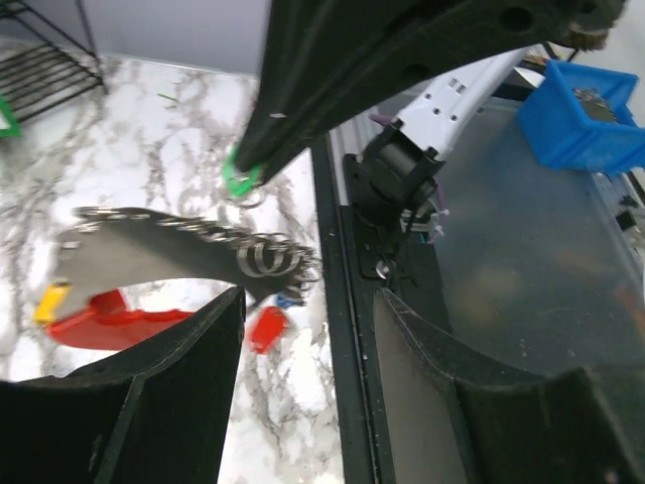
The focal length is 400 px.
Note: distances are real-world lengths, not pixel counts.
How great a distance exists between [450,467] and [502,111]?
0.82 m

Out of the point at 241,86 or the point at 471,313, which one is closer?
the point at 471,313

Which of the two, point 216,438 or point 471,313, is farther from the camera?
point 471,313

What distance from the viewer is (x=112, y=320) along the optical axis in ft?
0.59

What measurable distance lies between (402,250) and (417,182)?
130mm

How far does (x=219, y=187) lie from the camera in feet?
1.65

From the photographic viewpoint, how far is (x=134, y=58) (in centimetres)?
57.6

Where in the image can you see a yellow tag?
[52, 303]

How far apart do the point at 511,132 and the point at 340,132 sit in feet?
1.13

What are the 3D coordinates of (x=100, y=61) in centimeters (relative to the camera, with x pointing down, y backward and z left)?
(-26.5, -55.7, 32.1)

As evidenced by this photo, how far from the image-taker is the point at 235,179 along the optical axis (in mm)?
161

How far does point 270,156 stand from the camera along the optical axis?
0.497ft

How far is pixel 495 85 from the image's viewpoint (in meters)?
0.38

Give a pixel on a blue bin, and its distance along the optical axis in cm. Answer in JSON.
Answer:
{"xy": [584, 121], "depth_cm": 60.0}

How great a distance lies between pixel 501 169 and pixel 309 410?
20.01 inches

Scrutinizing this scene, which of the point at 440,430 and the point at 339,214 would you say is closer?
the point at 440,430

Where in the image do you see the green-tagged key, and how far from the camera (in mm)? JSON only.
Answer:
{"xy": [240, 183], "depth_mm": 159}

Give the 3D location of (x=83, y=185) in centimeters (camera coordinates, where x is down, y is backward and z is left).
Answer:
(-7.2, -45.6, 28.2)

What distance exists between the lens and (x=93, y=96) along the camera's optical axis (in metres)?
0.52

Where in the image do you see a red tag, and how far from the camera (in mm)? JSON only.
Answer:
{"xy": [267, 330], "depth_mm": 290}

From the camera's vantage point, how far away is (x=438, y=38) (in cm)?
10.6
